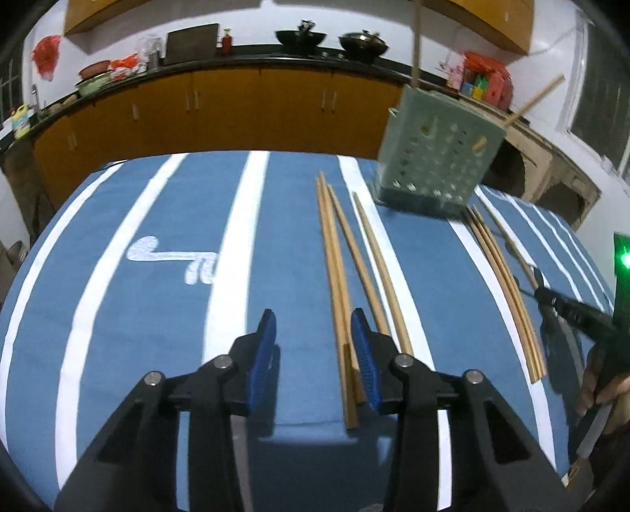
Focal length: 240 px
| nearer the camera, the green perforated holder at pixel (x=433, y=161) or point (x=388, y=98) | the green perforated holder at pixel (x=433, y=161) |
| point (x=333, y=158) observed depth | 13.7 inches |
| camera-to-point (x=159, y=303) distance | 6.1 inches |
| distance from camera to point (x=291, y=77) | 39.9 inches |
